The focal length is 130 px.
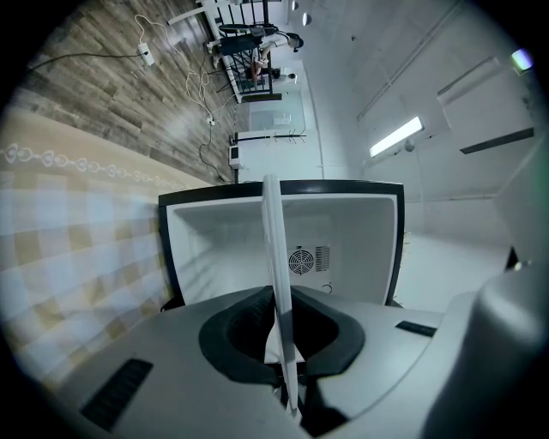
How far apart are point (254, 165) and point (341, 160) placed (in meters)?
2.142

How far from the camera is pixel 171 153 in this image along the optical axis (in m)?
1.021

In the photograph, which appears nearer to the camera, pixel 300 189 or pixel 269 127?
pixel 300 189

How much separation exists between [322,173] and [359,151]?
128.6 cm

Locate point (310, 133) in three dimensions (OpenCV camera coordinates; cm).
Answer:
(84.1, -219.2, 284.7)

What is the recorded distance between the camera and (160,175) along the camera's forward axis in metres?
0.226

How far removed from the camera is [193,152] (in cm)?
137.7

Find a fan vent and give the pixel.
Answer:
[300, 261]

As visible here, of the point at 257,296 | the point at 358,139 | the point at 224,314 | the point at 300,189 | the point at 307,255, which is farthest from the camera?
the point at 358,139

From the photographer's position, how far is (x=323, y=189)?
17.8 cm

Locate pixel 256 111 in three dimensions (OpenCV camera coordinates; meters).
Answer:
(-0.557, -2.944, 2.885)

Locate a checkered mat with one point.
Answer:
(69,240)

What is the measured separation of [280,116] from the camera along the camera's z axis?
9.423ft

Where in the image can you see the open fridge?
(214, 249)

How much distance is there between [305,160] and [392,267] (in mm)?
3109

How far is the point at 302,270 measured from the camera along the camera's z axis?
0.377 m

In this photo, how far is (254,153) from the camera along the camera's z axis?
2.858m

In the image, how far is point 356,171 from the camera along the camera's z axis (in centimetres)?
284.1

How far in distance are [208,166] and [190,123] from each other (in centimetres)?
65.6

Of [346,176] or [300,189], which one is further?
[346,176]

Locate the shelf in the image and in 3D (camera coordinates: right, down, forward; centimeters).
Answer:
(277, 256), at (0.1, 2.5, 8.7)
